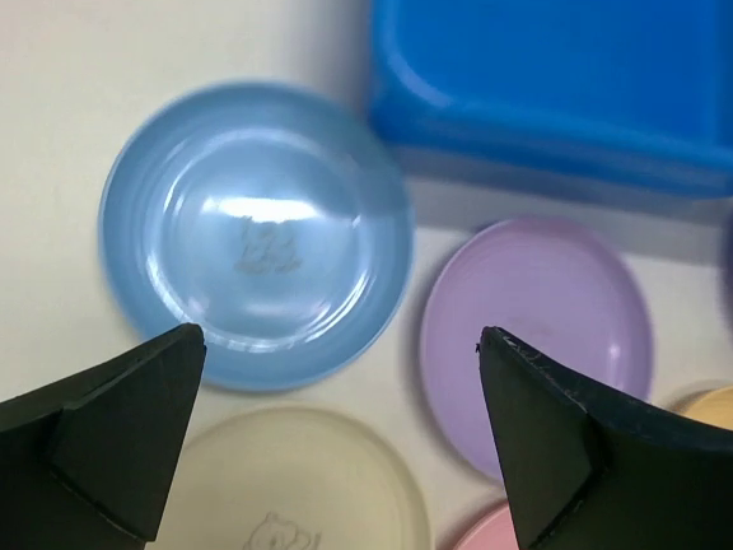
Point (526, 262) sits 399 mm from the camera.
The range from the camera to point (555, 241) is 408 mm.
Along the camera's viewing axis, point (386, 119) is 338 mm out.
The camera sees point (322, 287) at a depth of 351 mm.
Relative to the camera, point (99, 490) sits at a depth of 92 mm.
